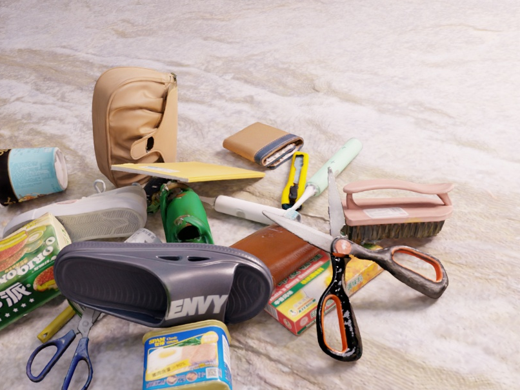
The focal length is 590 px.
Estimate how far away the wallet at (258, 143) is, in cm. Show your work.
Edges: (223, 146), (303, 141)
Physical size across the line of sight ≈ 13.6 cm
Size in pixels = √((303 - 223)² + (146 - 141)²) = 80 px
Depth = focal length × physical size / size in pixels = 590 × 13.6 / 80 = 100.3 cm
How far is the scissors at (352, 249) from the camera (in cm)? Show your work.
Edges: (329, 168), (429, 297)
Physical size across the line of sight ≈ 18.5 cm
Size in pixels = √((429 - 329)² + (297 - 168)²) = 163 px
Depth = focal length × physical size / size in pixels = 590 × 18.5 / 163 = 67.0 cm
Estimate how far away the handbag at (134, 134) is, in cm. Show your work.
Edges: (130, 67), (130, 185)
Physical size across the line of sight ≈ 19.5 cm
Size in pixels = 185 - 67 = 118 px
Depth = focal length × physical size / size in pixels = 590 × 19.5 / 118 = 97.5 cm
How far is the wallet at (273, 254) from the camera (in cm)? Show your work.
Edges: (231, 246), (319, 252)
Physical size across the line of sight ≈ 11.5 cm
Size in pixels = √((319 - 231)² + (252 - 246)²) = 88 px
Depth = focal length × physical size / size in pixels = 590 × 11.5 / 88 = 77.1 cm
